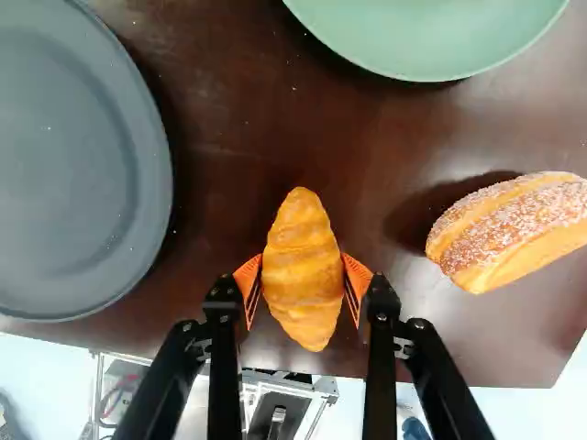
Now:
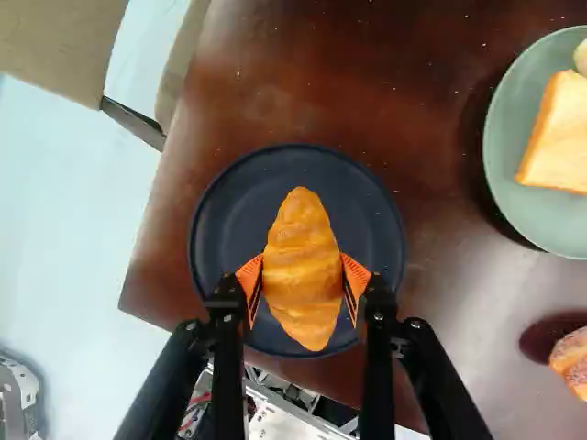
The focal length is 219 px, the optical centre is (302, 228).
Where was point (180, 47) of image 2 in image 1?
out of view
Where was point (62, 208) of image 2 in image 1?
out of view
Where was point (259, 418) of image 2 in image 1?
hidden
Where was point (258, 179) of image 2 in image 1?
out of view
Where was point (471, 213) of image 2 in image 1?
[263, 37]
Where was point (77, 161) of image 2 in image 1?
out of view
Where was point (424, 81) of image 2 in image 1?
out of view
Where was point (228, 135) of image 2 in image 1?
out of view
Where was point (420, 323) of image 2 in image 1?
on the gripper
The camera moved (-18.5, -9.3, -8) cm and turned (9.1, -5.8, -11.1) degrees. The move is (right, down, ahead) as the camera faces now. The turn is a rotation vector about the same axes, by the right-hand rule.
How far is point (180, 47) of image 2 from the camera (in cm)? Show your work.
In image 1: out of view, so can't triangulate
Estimated depth ≈ 50.4 cm
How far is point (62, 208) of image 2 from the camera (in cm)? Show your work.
In image 1: out of view, so can't triangulate
Estimated depth ≈ 109.8 cm
